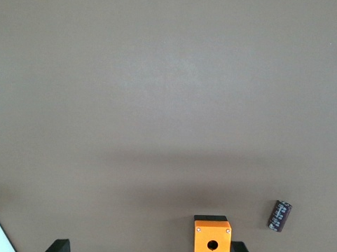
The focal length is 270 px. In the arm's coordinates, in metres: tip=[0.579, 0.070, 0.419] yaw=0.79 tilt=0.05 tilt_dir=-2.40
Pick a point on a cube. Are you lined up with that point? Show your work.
Cube: pixel (212, 241)
Spot straight below the gripper: (173, 154)
Error right in the picture ≈ 0.081 m
Error up in the picture ≈ -0.180 m
Picture right, in the arm's axes = (cos(yaw), sin(yaw)) = (cos(0.79), sin(0.79)) = (0.704, 0.710)
Picture up, in the arm's axes = (-sin(yaw), cos(yaw)) = (-0.710, 0.704)
Move = error right * picture right + error up * picture up = 0.081 * (0.704, 0.710) + (-0.180) * (-0.710, 0.704) = (0.185, -0.069) m
Target = tip + move = (0.579, 0.070) + (0.185, -0.069) = (0.764, 0.001) m
Length of the move = sqrt(0.185^2 + (-0.069)^2) = 0.197 m
Lined up (within 0.02 m)? 0.197 >= 0.02, so no
